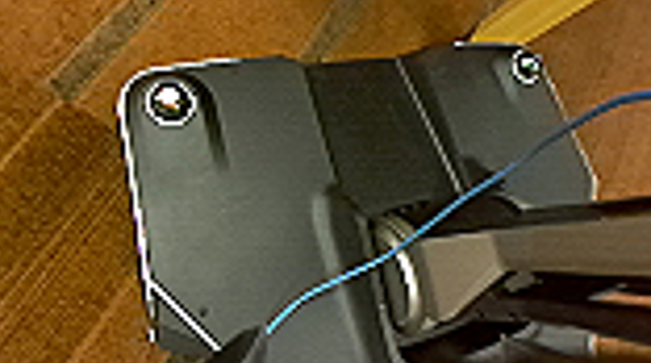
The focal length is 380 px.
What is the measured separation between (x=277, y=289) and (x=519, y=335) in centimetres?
29.8

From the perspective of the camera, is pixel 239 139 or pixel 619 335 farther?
pixel 239 139

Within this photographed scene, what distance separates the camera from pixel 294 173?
1.465 feet

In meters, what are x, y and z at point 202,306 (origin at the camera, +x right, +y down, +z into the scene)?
(-0.125, 0.127, 0.382)

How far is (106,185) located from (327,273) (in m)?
0.453

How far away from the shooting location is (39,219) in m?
0.624

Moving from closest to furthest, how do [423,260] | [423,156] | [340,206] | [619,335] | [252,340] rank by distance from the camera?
[252,340] → [619,335] → [423,260] → [340,206] → [423,156]

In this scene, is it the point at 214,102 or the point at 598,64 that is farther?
the point at 598,64

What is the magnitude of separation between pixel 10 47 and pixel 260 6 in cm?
45.5

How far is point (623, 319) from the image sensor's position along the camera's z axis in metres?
0.242

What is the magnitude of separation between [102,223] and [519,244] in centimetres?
63.5

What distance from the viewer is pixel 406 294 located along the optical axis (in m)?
0.369

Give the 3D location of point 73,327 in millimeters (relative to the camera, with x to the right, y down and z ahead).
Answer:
(-410, 238, 608)

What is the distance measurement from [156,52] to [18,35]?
0.727 feet

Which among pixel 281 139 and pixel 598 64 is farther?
pixel 598 64

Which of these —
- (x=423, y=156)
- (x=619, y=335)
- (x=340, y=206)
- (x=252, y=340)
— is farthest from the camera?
(x=423, y=156)

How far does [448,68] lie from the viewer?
0.568 m

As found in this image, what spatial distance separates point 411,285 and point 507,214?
4.45 inches

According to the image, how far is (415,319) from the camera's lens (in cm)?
36.9

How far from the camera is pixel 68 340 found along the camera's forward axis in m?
0.606

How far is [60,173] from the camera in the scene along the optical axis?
630 mm

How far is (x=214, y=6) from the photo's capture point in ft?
2.513

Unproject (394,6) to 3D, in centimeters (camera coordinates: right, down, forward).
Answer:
(16.5, -42.2, 91.4)
